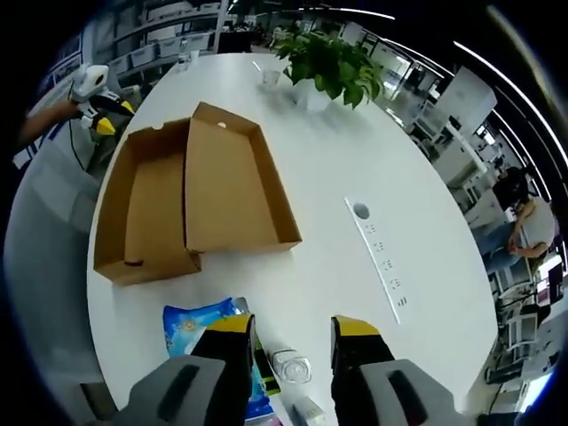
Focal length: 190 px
Find the difference in distance from the camera, the surface at (x=432, y=225) versus the surface at (x=190, y=368). Roughly is fine.
16 in
Is the surface at (x=139, y=209) set back farther from the camera than the surface at (x=367, y=219)?
no
Next, the distance between the surface at (x=367, y=219) and the surface at (x=168, y=193). Roughly is fine.
16 in
How far away does the surface at (x=168, y=193) sit from the point where this was shot? Roughly is fine.
12 in
what is distance of the surface at (x=335, y=86) to the camera
Roughly is fine.
17 in
How far does the surface at (x=432, y=225) sit from the surface at (x=139, y=209)? Roughly is fine.
29 in
Work out how far the surface at (x=333, y=90) is from the camera's viewpoint. Roughly is fine.
18 in
Not the pixel distance, the real one: how far is the surface at (x=333, y=90) from the surface at (x=190, y=368)? Roughly is fine.
25 in
